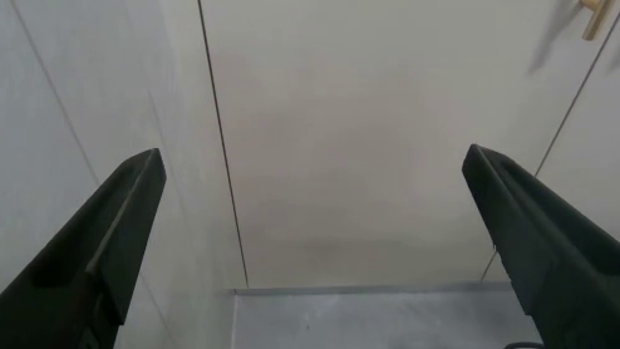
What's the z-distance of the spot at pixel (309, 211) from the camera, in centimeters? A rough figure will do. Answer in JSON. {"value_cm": 57}
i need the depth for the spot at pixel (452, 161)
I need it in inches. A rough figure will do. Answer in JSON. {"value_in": 20}
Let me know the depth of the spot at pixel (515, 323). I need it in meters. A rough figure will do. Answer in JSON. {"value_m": 0.76}
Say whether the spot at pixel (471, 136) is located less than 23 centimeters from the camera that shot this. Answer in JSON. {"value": false}
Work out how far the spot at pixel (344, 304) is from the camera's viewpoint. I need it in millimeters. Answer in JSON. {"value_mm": 758}
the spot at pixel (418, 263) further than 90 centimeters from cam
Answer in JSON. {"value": false}
